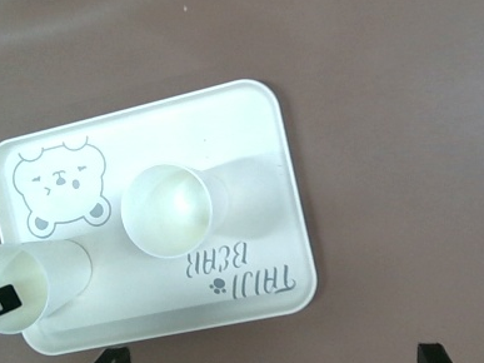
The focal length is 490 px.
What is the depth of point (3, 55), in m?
0.493
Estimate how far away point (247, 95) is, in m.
0.455
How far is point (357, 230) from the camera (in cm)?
44.8
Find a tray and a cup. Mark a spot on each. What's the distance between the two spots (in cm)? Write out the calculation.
Tray: at (252, 272), depth ≈ 46.1 cm
Cup: at (49, 272), depth ≈ 41.9 cm
Gap across the image ≈ 17.2 cm
Depth gap = 46.1 − 41.9 = 4.2 cm
Distance = √(gap across the image² + depth gap²) = √(17.2² + 4.2²) = 17.7 cm
